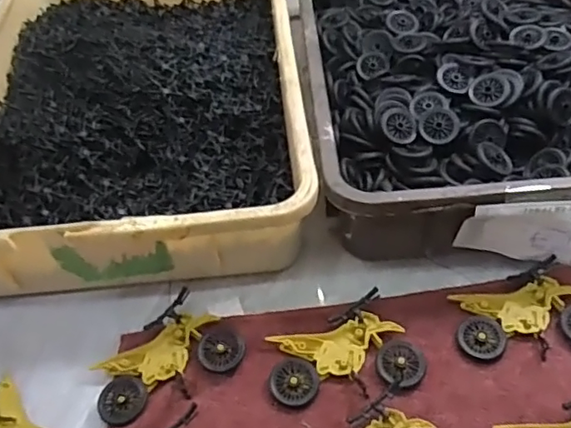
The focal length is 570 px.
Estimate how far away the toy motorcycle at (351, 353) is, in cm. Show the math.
Opposite edges: (270, 391), (404, 328)
True span ≈ 11.6 cm
Apparent span = √((404 − 270)² + (391 − 328)²) = 148 px
Distance = focal length × true span / apparent span = 570 × 11.6 / 148 = 44.7 cm
